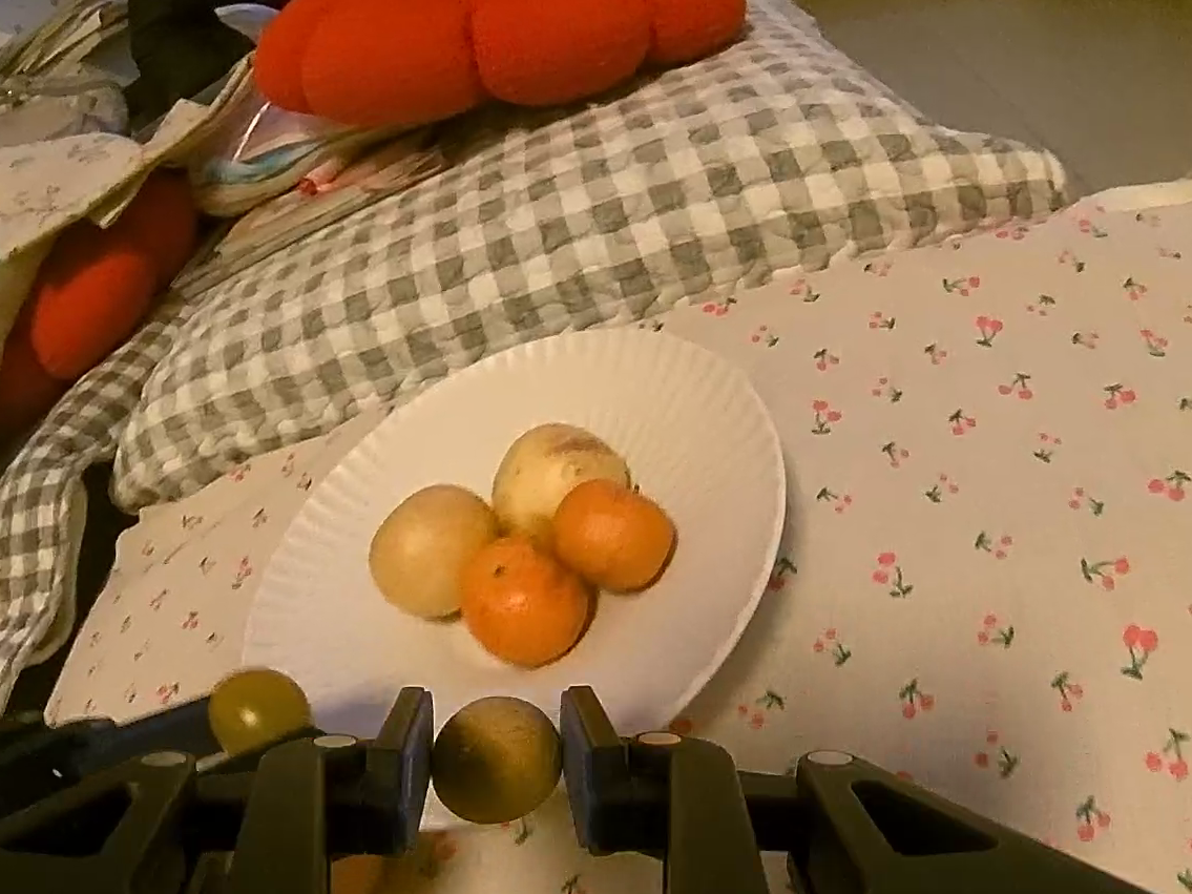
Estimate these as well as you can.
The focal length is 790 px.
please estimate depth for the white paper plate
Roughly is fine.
about 26 centimeters
